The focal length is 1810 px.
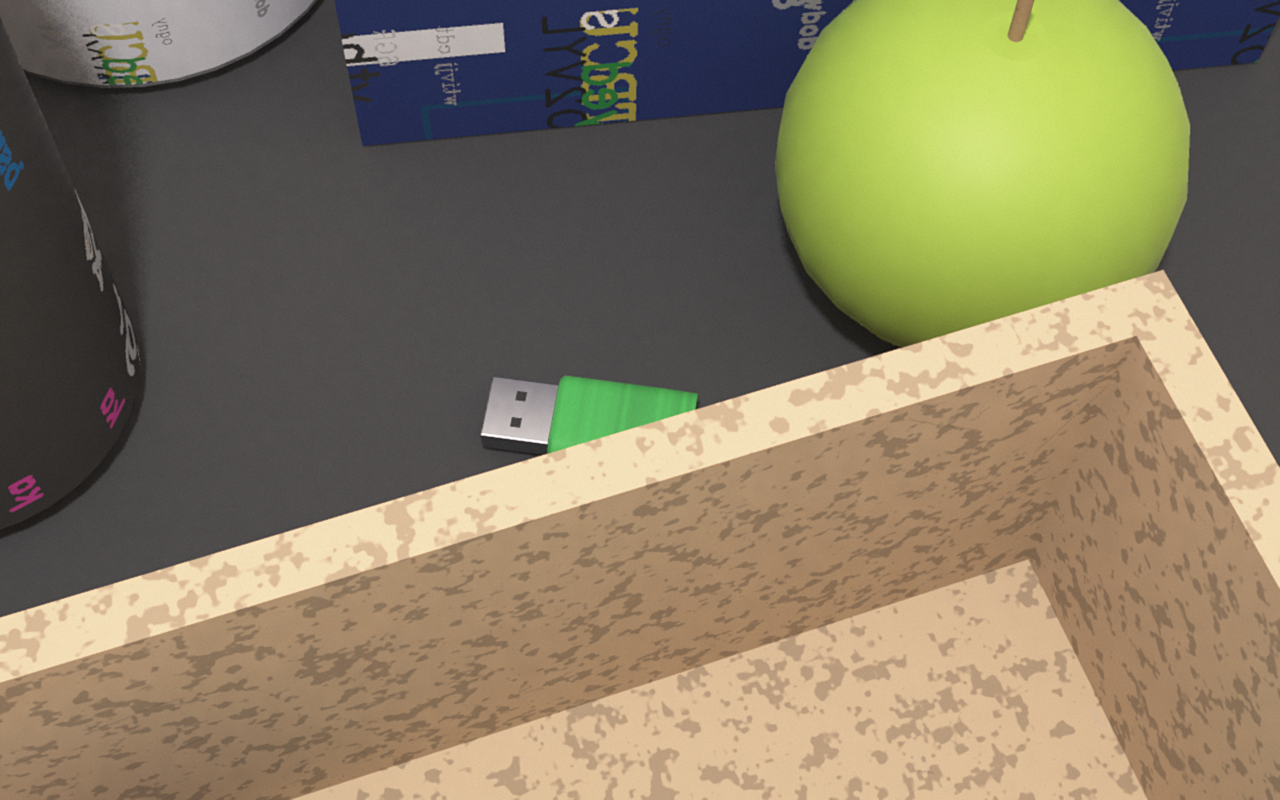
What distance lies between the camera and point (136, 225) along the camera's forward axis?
33.9cm

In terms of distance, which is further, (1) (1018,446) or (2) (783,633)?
(2) (783,633)

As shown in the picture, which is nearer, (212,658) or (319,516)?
(212,658)

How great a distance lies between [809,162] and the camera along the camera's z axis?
0.963 ft

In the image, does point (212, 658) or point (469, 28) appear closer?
point (212, 658)

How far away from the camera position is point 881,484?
0.256m

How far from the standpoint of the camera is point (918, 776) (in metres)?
0.286

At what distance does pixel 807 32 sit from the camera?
336mm

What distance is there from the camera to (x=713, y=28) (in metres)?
0.332

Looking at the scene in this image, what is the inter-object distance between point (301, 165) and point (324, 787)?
125 millimetres

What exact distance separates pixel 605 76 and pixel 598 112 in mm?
11

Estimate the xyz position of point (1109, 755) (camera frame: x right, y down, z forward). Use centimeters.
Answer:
(7.5, 5.7, 28.8)

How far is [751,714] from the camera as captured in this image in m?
0.290

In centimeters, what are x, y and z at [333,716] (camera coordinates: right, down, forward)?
(-4.4, 4.6, 26.0)

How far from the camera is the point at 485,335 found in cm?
32.9

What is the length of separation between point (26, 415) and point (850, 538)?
5.09 inches

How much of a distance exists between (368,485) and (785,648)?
0.254 ft

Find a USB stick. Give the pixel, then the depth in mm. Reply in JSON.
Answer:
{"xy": [572, 412], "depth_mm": 312}
